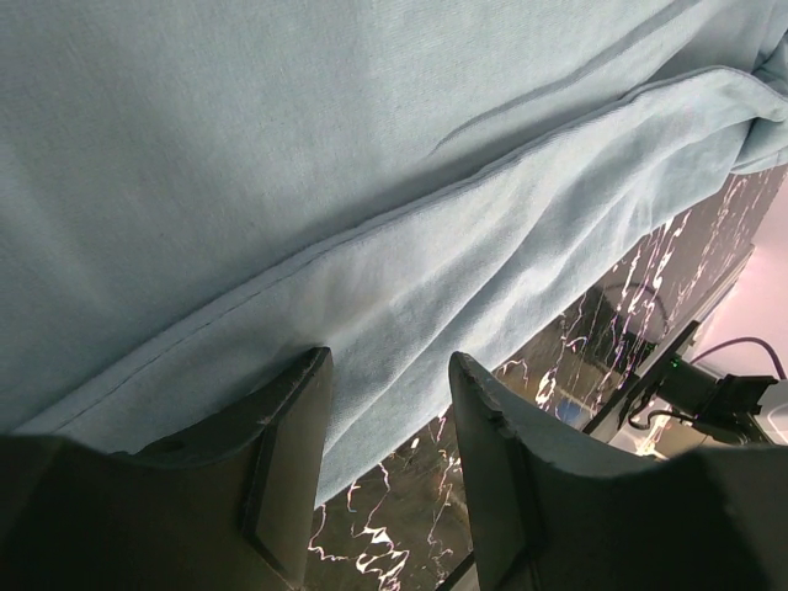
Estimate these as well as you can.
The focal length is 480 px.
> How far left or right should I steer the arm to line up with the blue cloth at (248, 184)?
left 1.2 in
